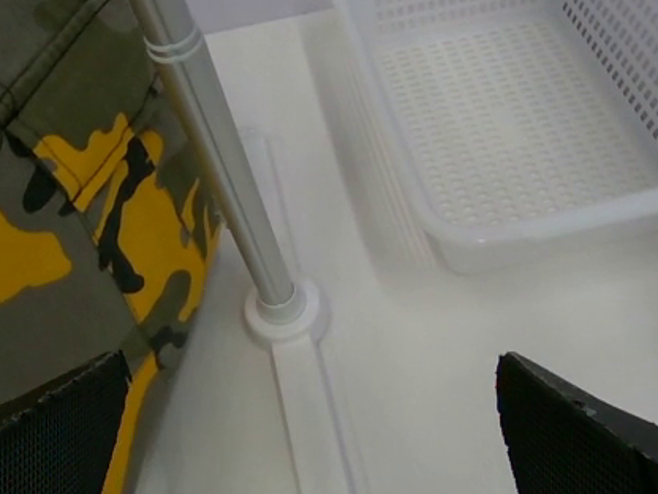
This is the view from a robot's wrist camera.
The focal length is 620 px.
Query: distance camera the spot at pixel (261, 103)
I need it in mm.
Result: 601 mm.
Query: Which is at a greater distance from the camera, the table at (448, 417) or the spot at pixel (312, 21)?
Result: The spot at pixel (312, 21).
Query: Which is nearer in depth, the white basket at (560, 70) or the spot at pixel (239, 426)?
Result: The spot at pixel (239, 426).
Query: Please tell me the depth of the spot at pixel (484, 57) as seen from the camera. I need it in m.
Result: 0.600 m.
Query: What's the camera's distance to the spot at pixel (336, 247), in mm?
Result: 499 mm.
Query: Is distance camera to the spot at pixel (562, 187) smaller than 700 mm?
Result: Yes.
